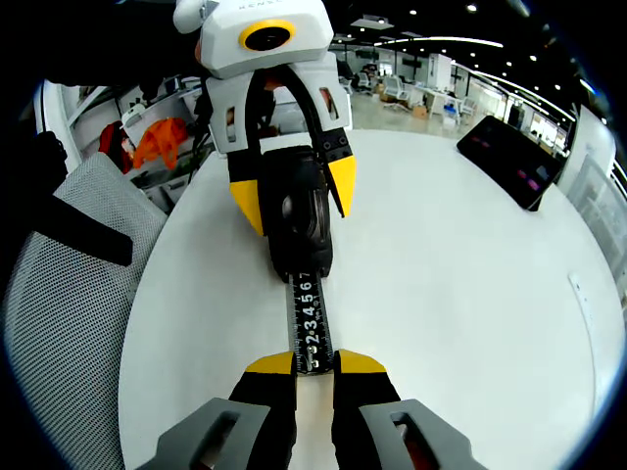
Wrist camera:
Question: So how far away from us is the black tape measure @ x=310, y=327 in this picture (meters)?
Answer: Seen from the camera, the black tape measure @ x=310, y=327 lies at a depth of 0.126 m.

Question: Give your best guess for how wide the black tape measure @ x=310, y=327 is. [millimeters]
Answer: The estimated width of the black tape measure @ x=310, y=327 is 22 mm.

